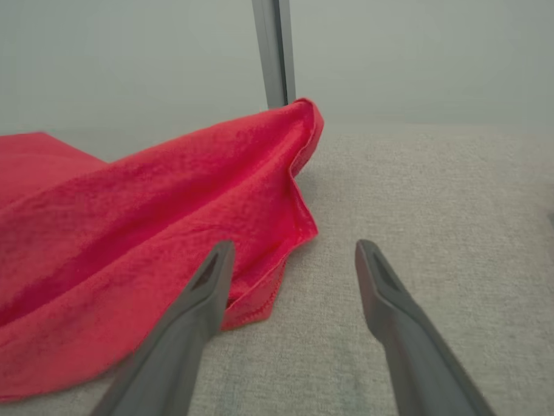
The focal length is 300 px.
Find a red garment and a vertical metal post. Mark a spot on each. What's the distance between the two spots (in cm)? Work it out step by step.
Red garment: at (58, 240), depth ≈ 13.1 cm
Vertical metal post: at (279, 24), depth ≈ 55.8 cm
Difference in the image plane ≈ 39.0 cm
Depth difference = 55.8 - 13.1 = 42.7 cm
Distance = √(difference in the image plane² + depth difference²) = √(39.0² + 42.7²) = 57.8 cm
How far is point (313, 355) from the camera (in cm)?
14.3
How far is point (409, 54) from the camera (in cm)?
53.4
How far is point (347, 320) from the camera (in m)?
0.153
